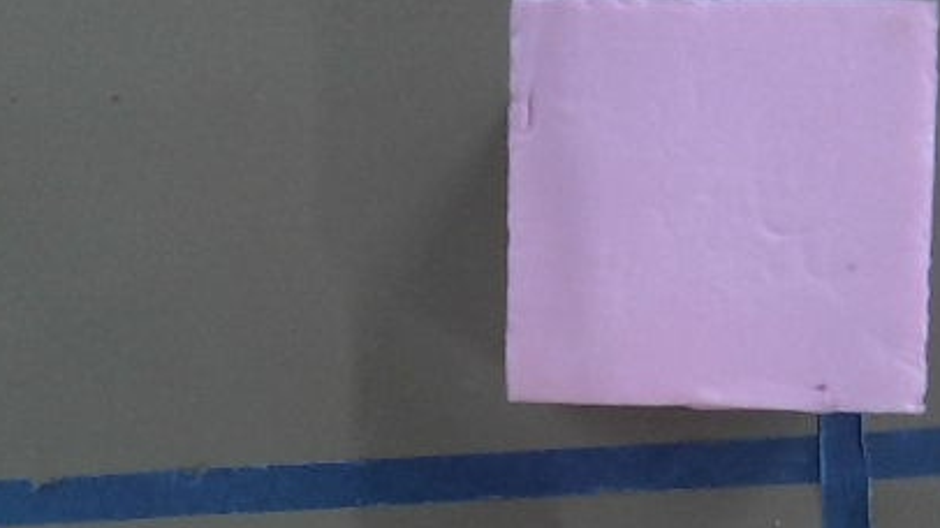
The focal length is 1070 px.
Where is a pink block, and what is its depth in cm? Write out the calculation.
Position in the image: (723, 154)
Endpoints: (509, 200), (928, 205)
Size in the image = sqrt((928 - 509)**2 + (205 - 200)**2) = 419 px
Actual size ~ 6.1 cm
Depth = focal length * actual size / size in the image = 1070 * 6.1 / 419 = 15.6 cm
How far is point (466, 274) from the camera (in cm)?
21.8
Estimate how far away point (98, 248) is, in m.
0.219
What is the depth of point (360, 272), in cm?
21.9
